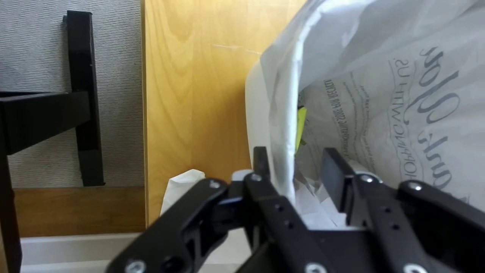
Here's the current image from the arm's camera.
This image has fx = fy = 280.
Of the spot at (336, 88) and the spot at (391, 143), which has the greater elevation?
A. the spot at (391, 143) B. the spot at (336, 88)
A

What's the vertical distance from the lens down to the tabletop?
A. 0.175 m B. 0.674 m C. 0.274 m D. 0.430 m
D

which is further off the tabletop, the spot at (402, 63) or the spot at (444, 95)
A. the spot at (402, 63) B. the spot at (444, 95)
B

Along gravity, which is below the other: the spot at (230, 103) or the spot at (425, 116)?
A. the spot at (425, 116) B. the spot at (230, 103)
B

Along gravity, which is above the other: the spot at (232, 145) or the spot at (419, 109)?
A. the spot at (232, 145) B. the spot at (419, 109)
B

